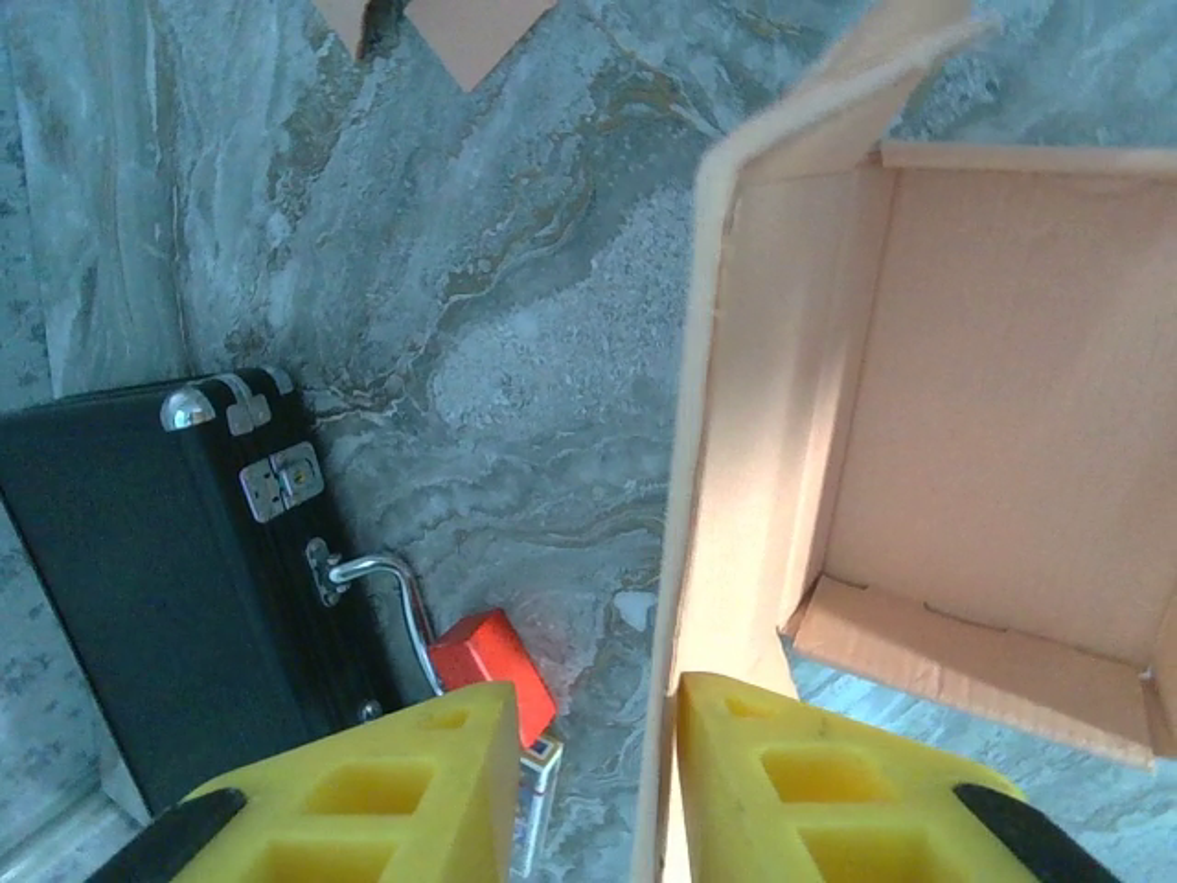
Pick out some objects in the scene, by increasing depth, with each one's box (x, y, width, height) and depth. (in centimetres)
red block: [429, 609, 128, 138], 32.8 cm
small rectangular box: [511, 734, 52, 143], 34.7 cm
black hard case: [0, 370, 401, 443], 35.2 cm

